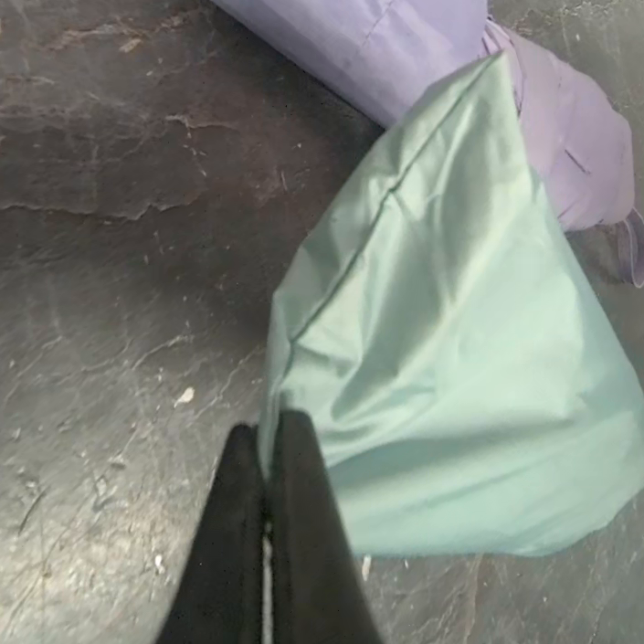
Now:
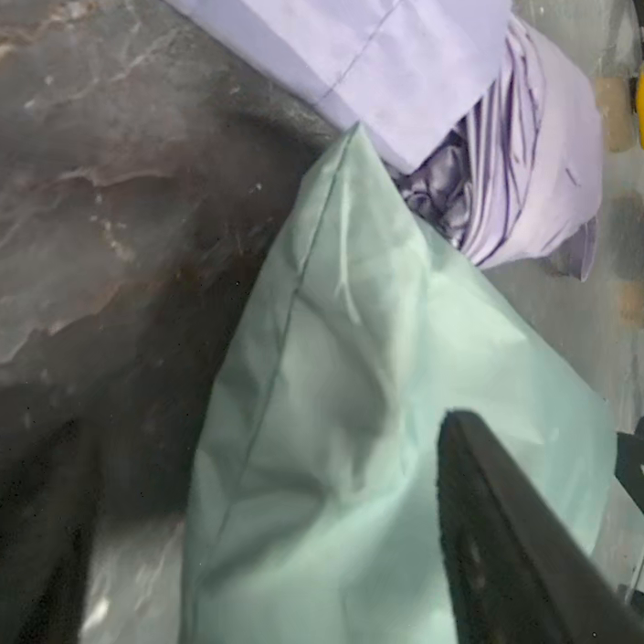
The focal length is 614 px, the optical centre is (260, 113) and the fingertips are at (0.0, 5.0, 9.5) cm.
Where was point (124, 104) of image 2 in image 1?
[205, 80]
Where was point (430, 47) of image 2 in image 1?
[416, 44]
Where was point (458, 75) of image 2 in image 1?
[441, 64]
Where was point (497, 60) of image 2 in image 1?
[475, 54]
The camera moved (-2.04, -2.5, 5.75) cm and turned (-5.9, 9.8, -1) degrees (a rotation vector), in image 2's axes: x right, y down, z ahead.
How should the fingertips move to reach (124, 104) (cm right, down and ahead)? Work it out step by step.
Match in image 1: (205, 80)
Lens distortion: small
Corrected for the turn = (205, 80) rotated by (5.9, -9.8, 1) degrees = (96, 12)
Shift in y = 12 - 104 = -92 px
Pixels from centre = 12 - 113 = -101 px
Depth = (focal length · move down - pixels from centre · move ahead) / shift = (614 · (-2.5) - (-101) · 5.75) / (-92) = (-1535 - (-580.75)) / (-92) = -954.25 / (-92) = 10.4 cm
Right of the camera = (x - centre x) · depth / focal length = (124 - 260) · 10.4 / 614 = -2.3 cm
Down from the camera = (y - centre y) · depth / focal length = (104 - 113) · 10.4 / 614 = -0.2 cm
Offset = (right, down, depth) - fingertips = (-2.3, -0.2, 10.4) - (0.0, 5.0, 9.5) = (-2.3, -5.2, 0.9) cm
Between the fingers? no
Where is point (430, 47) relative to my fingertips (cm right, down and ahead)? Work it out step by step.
Match in image 1: (416, 44)
Lens distortion: small
Corrected for the turn = (416, 44) rotated by (5.9, -9.8, 1) degrees = (311, -16)
Shift in x = 311 - 430 = -119 px
Pixels from centre = 311 - 260 = 51 px
Depth = (focal length · move right - pixels from centre · move ahead) / shift = (614 · (-2.04) - 51 · 5.75) / (-119) = (-1252.56 - 293.25) / (-119) = -1545.81 / (-119) = 13.0 cm
Right of the camera = (x - centre x) · depth / focal length = (430 - 260) · 13.0 / 614 = 3.6 cm
Down from the camera = (y - centre y) · depth / focal length = (47 - 113) · 13.0 / 614 = -1.4 cm
Offset = (right, down, depth) - fingertips = (3.6, -1.4, 13.0) - (0.0, 5.0, 9.5) = (3.6, -6.4, 3.5) cm
Between the fingers? no
